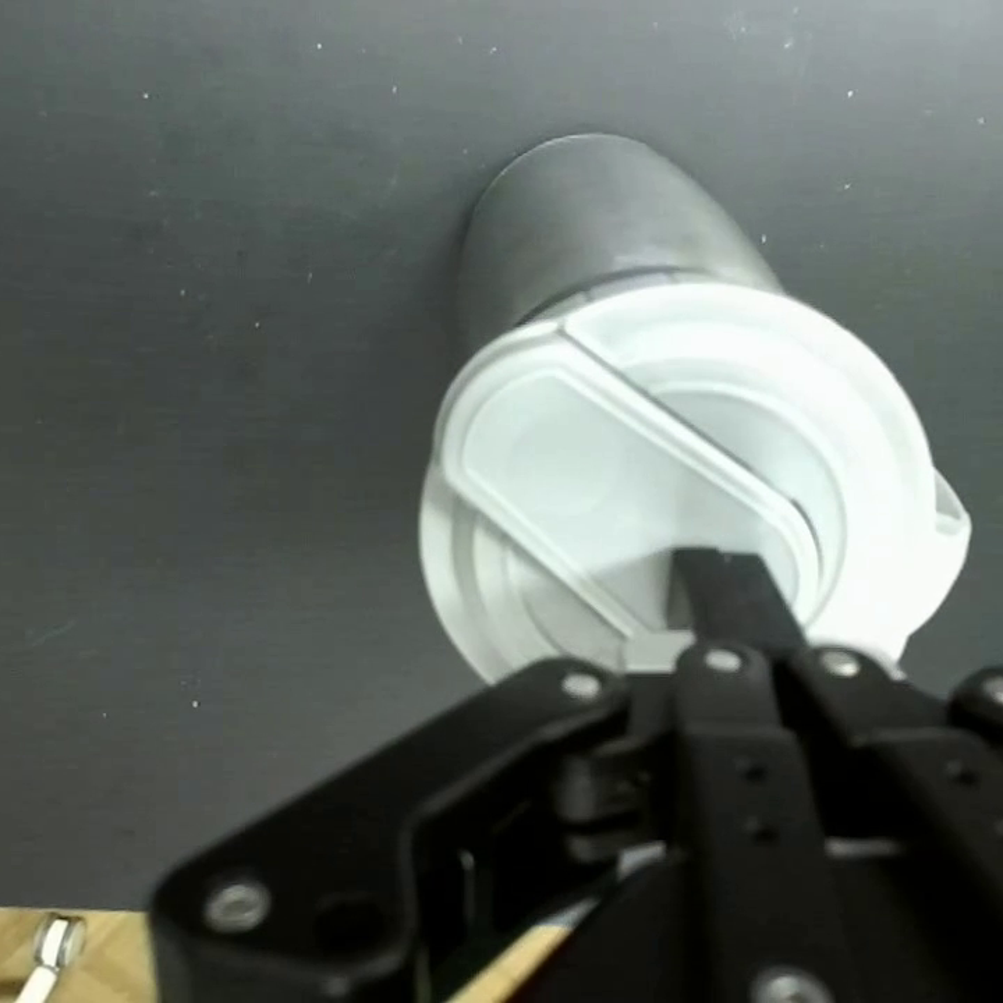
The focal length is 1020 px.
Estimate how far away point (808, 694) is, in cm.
12.3
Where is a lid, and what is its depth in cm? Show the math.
Location: (667, 422)
Edge pixels: (425, 489), (930, 463)
Size in the image = √((930 − 425)² + (489 − 463)²) = 506 px
Real size ≈ 8.7 cm
Distance = focal length × real size ÷ size in the image = 1020 × 8.7 ÷ 506 = 17.5 cm
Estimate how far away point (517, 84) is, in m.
0.37
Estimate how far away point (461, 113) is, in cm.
37.1
